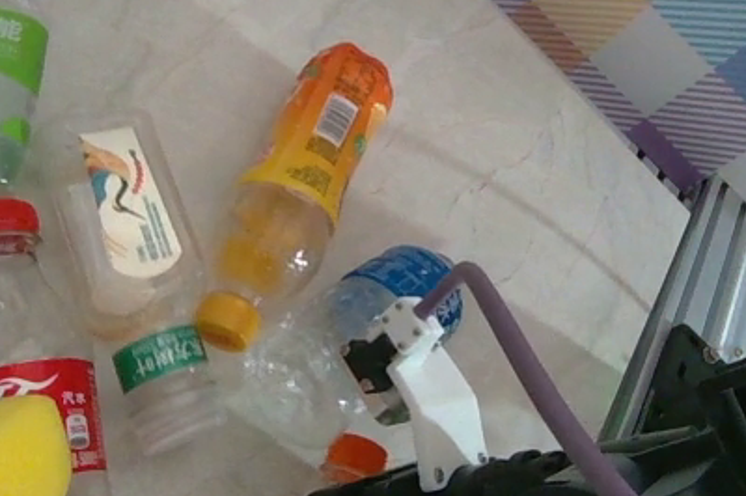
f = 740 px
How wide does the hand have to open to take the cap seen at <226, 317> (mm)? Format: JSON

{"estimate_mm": 32}

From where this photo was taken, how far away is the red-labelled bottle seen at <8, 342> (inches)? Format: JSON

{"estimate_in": 11.6}

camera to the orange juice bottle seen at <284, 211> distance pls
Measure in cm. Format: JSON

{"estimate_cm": 40.0}

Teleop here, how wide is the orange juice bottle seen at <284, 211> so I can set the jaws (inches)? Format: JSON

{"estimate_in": 2.2}

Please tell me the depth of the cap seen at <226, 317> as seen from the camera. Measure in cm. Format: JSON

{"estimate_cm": 35.8}

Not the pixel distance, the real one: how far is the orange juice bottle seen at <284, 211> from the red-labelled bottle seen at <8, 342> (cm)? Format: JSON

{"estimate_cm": 14.8}

